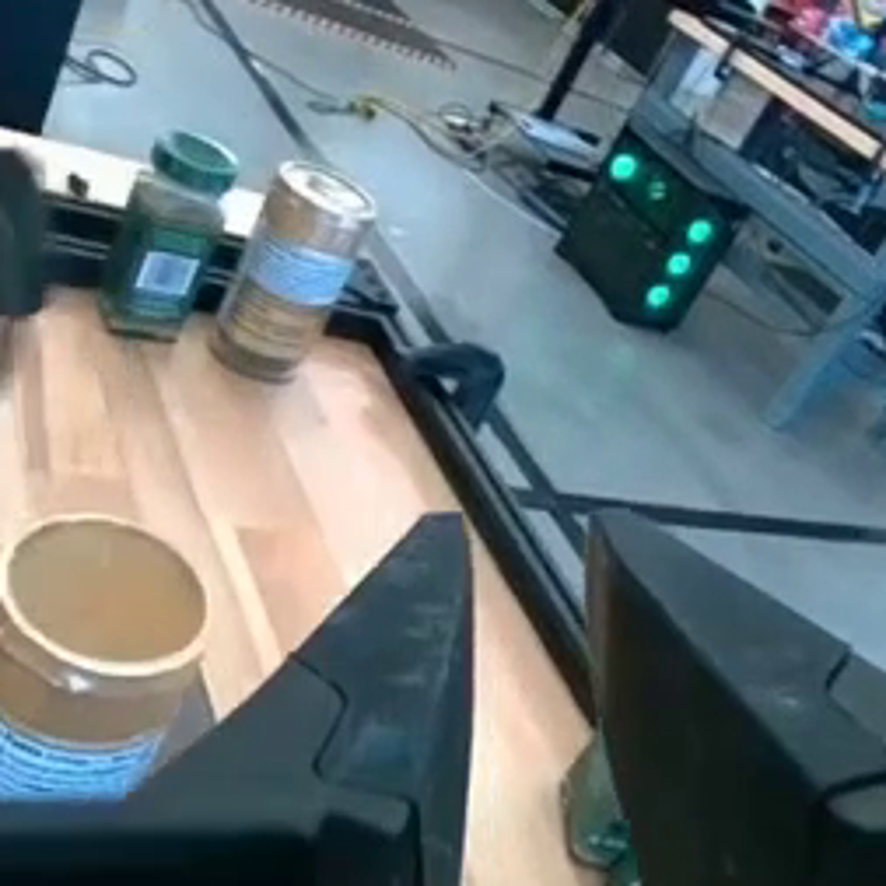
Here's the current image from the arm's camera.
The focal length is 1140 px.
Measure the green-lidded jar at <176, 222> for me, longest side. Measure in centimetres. 11.4
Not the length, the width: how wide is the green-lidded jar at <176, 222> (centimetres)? 4.8
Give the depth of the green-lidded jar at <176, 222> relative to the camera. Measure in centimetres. 58.8
